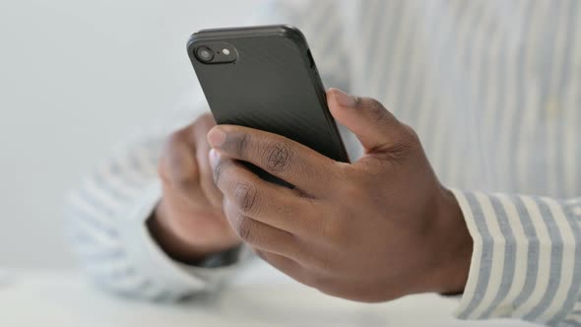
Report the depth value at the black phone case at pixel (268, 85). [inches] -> Estimated at 23.2 inches.
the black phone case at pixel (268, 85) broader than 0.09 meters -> No
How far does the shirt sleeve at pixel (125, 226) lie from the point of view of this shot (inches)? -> Roughly 32.8 inches from the viewpoint.
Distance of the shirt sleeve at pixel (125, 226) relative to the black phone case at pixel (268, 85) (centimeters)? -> Best guess: 28.6 centimeters.
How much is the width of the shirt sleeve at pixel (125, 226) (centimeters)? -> It measures about 14.3 centimeters.
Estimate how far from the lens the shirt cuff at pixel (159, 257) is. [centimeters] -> Close to 80.6 centimeters.
